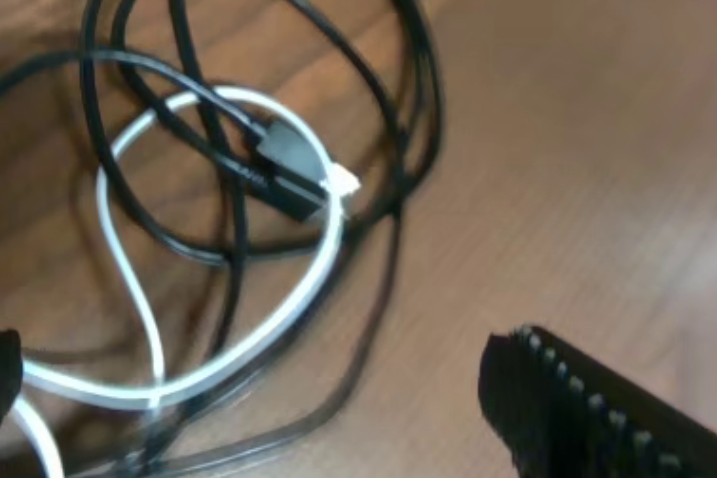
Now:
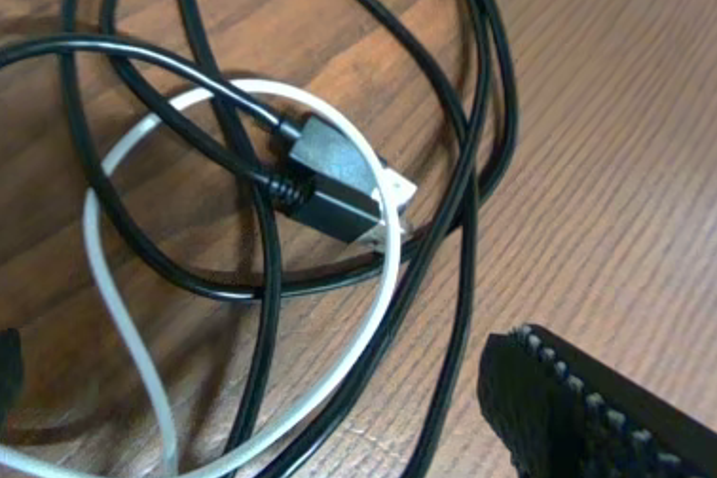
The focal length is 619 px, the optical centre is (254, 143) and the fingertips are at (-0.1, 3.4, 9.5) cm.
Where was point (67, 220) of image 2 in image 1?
[82, 192]
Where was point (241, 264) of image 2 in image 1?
[217, 232]
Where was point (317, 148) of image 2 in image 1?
[279, 145]
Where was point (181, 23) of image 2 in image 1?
[175, 40]
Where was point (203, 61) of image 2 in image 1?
[192, 72]
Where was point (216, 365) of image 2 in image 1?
[193, 309]
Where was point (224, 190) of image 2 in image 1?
[206, 174]
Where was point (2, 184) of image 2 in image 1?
[33, 162]
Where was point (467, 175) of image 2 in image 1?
[400, 174]
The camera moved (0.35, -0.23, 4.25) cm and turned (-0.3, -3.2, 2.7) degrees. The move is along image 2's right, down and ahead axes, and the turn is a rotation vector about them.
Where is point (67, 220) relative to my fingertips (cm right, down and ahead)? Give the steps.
In image 1: (82, 192)
Lens distortion: small
Without the rotation = (82, 192) rotated by (0.3, 3.2, -2.7) degrees = (121, 195)
Parallax in x = 121 − 67 = 54 px
Pixels from centre = 121 − 254 = -133 px
Depth = (focal length × move right − pixels from centre × move ahead) / parallax = (619 × 0.35 − (-133) × 4.25) / 54 = (216.65 − (-565.25)) / 54 = 781.9 / 54 = 14.5 cm
Right of the camera = (x − centre x) × depth / focal length = (67 − 254) × 14.5 / 619 = -4.4 cm
Down from the camera = (y − centre y) × depth / focal length = (220 − 143) × 14.5 / 619 = 1.8 cm
From the fingertips = (right, down, depth) − fingertips = (-4.4, 1.8, 14.5) − (-0.1, 3.4, 9.5) = (-4.3, -1.6, 5.0) cm
Between the fingers? no
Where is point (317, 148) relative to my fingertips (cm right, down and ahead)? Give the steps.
In image 1: (279, 145)
Lens distortion: small
Without the rotation = (279, 145) rotated by (0.3, 3.2, -2.7) degrees = (314, 140)
Parallax in y = 140 − 148 = -8 px, too small to triangulate
Depth ≈ 16.5 cm
Right of the camera = (x − centre x) × depth / focal length = (317 − 254) × 16.5 / 619 = 1.7 cm
Down from the camera = (y − centre y) × depth / focal length = (148 − 143) × 16.5 / 619 = 0.1 cm
From the fingertips = (right, down, depth) − fingertips = (1.7, 0.1, 16.5) − (-0.1, 3.4, 9.5) = (1.8, -3.3, 7.0) cm
Between the fingers? no
